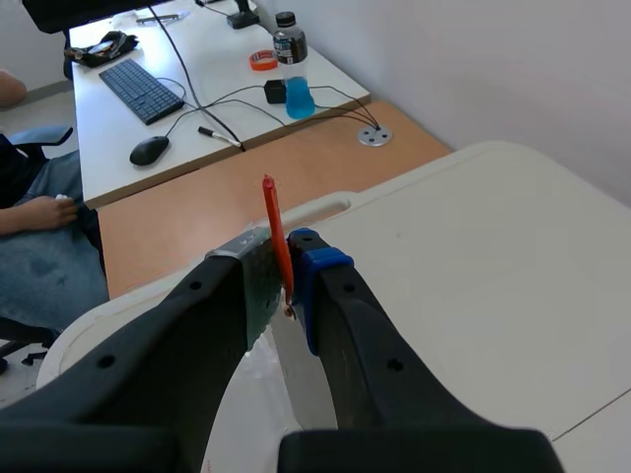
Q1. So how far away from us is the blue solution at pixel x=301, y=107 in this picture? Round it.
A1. about 91 cm

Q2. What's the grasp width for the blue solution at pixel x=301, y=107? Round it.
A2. about 6 cm

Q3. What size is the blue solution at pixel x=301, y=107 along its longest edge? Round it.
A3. about 9 cm

